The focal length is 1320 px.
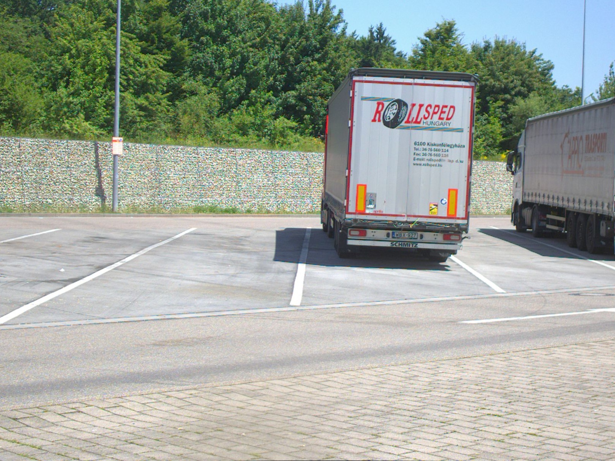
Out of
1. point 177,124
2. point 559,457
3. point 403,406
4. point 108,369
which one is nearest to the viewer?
point 559,457

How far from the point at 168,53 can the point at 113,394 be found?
4491 cm

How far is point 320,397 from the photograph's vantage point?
30.3ft

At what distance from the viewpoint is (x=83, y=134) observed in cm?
5013

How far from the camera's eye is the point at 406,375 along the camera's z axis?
1029 centimetres

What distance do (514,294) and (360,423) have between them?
1432 cm

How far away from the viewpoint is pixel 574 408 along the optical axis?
357 inches

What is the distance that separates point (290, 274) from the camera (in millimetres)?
24243

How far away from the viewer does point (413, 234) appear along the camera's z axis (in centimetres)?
2700

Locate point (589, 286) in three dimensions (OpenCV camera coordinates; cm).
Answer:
(518, 103, 2414)

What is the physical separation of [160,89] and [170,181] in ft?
15.7

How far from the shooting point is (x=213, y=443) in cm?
749

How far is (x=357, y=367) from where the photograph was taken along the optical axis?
11721mm

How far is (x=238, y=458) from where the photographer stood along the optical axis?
23.5ft

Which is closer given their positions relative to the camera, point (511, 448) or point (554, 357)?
point (511, 448)

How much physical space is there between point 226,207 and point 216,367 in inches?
1574

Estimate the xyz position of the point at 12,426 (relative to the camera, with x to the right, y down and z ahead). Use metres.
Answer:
(-1.73, 1.14, 7.76)

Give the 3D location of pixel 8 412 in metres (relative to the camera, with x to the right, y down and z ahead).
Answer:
(-1.85, 1.12, 8.17)

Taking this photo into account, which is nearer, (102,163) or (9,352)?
(9,352)

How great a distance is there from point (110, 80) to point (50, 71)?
2.65m

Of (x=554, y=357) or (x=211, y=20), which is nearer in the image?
(x=554, y=357)

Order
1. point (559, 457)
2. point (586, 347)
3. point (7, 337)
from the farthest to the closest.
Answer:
point (7, 337), point (586, 347), point (559, 457)

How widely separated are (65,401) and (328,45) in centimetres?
5207
